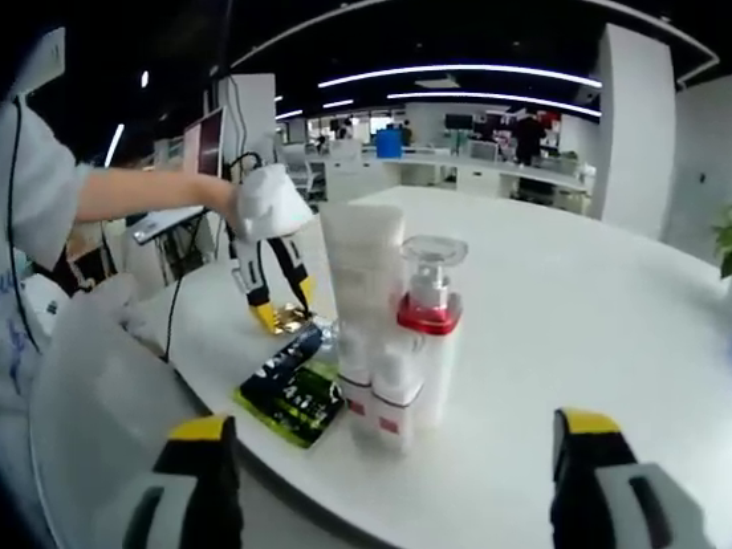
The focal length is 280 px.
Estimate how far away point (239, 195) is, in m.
0.238
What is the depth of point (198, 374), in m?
0.271
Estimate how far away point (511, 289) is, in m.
0.429
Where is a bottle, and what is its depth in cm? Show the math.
Position in the image: (431, 306)
Endpoints: (406, 330), (458, 334)
Span in the image = sqrt((458 - 406)^2 + (334 - 330)^2) = 52 px
Physical span ≈ 3.2 cm
Distance = focal length * physical span / span in the image = 280 * 3.2 / 52 = 17.2 cm
